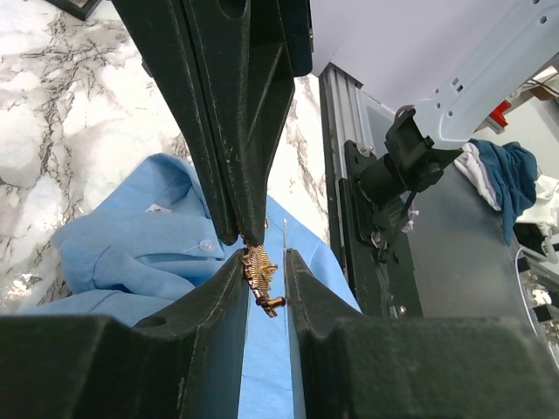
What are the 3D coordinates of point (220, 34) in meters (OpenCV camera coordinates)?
(-0.018, -0.052, 0.098)

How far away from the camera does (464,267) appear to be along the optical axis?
0.606 meters

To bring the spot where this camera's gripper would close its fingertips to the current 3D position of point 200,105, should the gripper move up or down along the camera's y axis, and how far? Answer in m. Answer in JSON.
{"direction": "up", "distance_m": 0.053}

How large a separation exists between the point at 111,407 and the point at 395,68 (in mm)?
783

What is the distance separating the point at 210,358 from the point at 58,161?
286mm

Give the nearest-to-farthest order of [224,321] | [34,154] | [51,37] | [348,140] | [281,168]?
[224,321]
[34,154]
[51,37]
[281,168]
[348,140]

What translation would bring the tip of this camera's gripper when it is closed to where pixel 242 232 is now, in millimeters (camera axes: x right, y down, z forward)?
(-8, -12, -24)

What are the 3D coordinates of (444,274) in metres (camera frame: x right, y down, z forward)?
(0.264, 0.099, 0.553)

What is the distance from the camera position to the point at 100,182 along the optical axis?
0.960 ft

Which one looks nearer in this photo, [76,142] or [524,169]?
[76,142]

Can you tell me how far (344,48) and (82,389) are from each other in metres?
0.736

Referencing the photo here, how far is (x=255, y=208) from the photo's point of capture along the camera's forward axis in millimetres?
124

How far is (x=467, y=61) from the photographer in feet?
1.168

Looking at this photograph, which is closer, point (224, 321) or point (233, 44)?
point (224, 321)

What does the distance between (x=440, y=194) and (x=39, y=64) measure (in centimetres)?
68.4

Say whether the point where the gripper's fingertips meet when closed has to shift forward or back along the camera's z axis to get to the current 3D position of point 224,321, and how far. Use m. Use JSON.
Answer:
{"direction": "back", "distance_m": 0.072}

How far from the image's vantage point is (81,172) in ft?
0.942

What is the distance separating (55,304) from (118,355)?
0.469 ft

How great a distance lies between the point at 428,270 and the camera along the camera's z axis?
53.2cm

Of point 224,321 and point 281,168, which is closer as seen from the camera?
point 224,321

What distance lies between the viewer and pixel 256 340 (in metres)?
0.291

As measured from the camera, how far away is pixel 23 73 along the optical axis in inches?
11.83

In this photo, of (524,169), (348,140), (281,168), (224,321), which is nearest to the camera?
(224,321)

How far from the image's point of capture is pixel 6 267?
0.738ft

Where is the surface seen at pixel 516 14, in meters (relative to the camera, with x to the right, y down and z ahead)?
(0.212, -0.180, 0.306)

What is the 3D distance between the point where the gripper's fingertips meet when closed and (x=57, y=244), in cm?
16.7

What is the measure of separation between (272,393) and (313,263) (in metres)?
0.143
